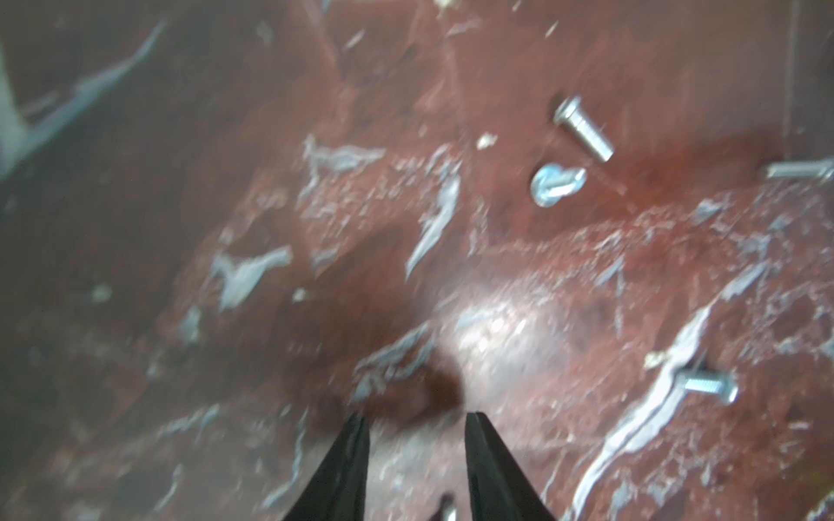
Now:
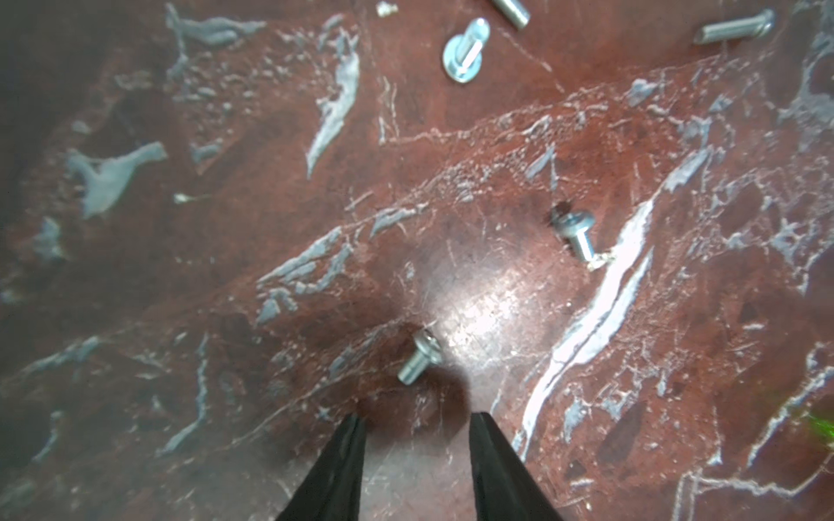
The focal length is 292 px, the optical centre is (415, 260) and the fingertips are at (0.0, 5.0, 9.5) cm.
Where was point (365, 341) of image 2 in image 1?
[439, 423]
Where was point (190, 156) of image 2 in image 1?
[309, 263]
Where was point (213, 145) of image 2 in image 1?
[329, 254]
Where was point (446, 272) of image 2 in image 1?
[515, 366]
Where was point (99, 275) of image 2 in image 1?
[226, 357]
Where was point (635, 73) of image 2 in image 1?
[701, 196]
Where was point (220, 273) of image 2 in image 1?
[323, 359]
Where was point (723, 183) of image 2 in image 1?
[777, 294]
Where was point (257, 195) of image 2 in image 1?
[361, 295]
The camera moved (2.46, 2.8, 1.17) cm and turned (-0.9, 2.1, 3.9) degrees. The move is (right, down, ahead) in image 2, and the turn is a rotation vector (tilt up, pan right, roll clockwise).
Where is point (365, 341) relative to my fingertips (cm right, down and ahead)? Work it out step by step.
In image 1: (439, 423)
Lens distortion: small
Without the rotation = (439, 423) rotated by (0.9, -2.1, -3.9) degrees = (439, 415)
Disparity in x = 439 − 365 = 74 px
Pixels from centre = 439 − 415 = 24 px
Depth = (focal length × move right − pixels from centre × move ahead) / disparity = (292 × 2.46 − 24 × 1.17) / 74 = (718.32 − 28.08) / 74 = 690.24 / 74 = 9.3 cm
Right of the camera ≈ -1.6 cm
Down from the camera ≈ 2.4 cm
From the fingertips = (right, down, depth) − fingertips = (-1.6, 2.4, 9.3) − (0.0, 5.0, 9.5) = (-1.6, -2.6, -0.2) cm
Between the fingers? no
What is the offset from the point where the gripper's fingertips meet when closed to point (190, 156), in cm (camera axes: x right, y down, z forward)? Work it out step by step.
In image 1: (309, 263)
Lens distortion: small
Without the rotation = (309, 263) rotated by (0.9, -2.1, -3.9) degrees = (297, 266)
Disparity in y = 266 − 156 = 110 px
Pixels from centre = 266 − 260 = 6 px
Depth = (focal length × move down − pixels from centre × move ahead) / disparity = (292 × 2.8 − 6 × 1.17) / 110 = (817.6 − 7.02) / 110 = 810.58 / 110 = 7.4 cm
Right of the camera = (x − centre x) × depth / focal length = (190 − 415) × 7.4 / 292 = -5.7 cm
Down from the camera = (y − centre y) × depth / focal length = (156 − 260) × 7.4 / 292 = -2.6 cm
From the fingertips = (right, down, depth) − fingertips = (-5.7, -2.6, 7.4) − (0.0, 5.0, 9.5) = (-5.7, -7.6, -2.1) cm
Between the fingers? no
